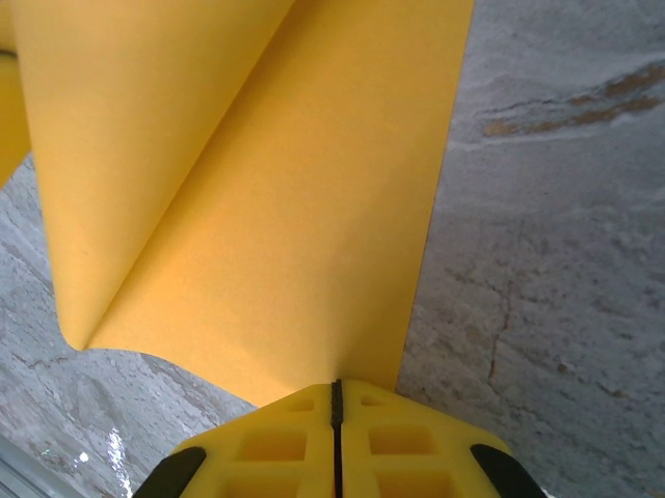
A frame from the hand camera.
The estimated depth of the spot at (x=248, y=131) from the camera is 3.2 inches.
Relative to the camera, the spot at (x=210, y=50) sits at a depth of 2.7 inches.
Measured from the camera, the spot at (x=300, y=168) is 3.1 inches away.
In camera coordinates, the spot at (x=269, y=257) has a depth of 3.6 inches.
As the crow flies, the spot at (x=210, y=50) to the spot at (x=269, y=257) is 1.7 inches.
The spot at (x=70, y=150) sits 3.1 inches from the camera.
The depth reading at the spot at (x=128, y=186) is 3.3 inches.
